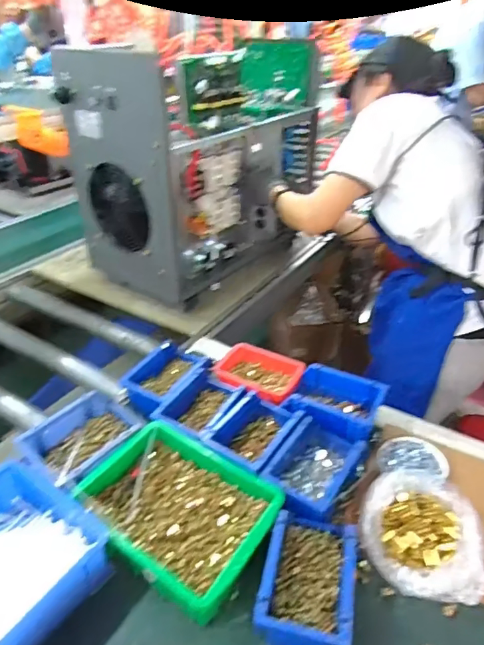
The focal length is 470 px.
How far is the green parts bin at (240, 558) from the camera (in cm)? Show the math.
Edges: (97, 466), (248, 562)
Actual span: about 24.9 cm
Apparent span = sqrt((248 - 97)^2 + (562 - 466)^2) = 179 px
Distance = focal length * actual span / apparent span = 470 * 24.9 / 179 = 65.4 cm
